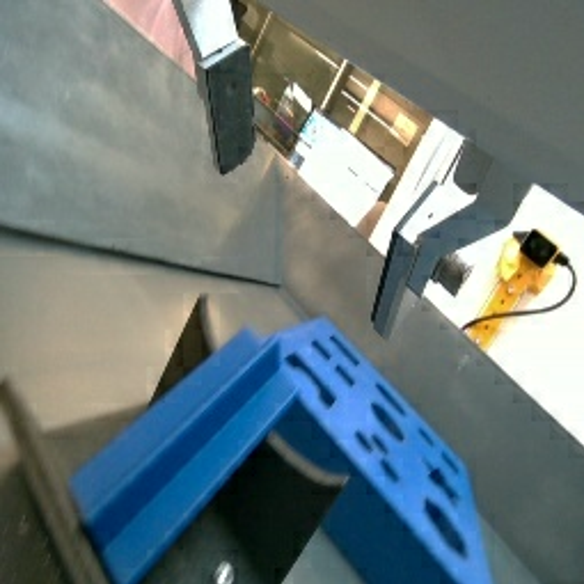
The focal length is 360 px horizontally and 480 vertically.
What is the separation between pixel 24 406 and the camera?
0.144 meters

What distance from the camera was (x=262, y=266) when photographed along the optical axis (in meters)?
0.608

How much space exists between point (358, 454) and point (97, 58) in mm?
374

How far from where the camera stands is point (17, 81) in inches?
11.12

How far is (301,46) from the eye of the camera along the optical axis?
3963 mm

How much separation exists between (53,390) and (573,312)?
2.515 feet

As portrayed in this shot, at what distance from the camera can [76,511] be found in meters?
0.132

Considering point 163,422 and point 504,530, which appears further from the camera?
point 504,530

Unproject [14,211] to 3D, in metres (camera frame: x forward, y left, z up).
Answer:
(0.270, 0.214, 0.046)

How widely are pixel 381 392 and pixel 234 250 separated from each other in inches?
10.16

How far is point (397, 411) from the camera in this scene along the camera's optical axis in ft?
1.441

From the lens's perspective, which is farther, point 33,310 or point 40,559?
point 33,310

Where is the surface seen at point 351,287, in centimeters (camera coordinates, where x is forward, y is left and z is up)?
(62.9, -10.4, 0.6)

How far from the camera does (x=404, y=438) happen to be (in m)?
0.371

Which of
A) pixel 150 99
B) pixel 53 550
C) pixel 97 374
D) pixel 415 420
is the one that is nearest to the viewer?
pixel 53 550

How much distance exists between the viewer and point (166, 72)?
1.453ft

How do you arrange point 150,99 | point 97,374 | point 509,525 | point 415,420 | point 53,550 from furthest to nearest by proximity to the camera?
point 509,525, point 415,420, point 150,99, point 97,374, point 53,550

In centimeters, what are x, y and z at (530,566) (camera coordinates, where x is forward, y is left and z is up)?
(48.8, -32.5, -28.2)

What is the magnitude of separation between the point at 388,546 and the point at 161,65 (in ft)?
1.490

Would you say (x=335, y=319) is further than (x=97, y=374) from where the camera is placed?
Yes

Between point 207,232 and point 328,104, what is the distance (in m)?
3.657

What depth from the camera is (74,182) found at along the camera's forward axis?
316 mm

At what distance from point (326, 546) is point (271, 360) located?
5.73 inches
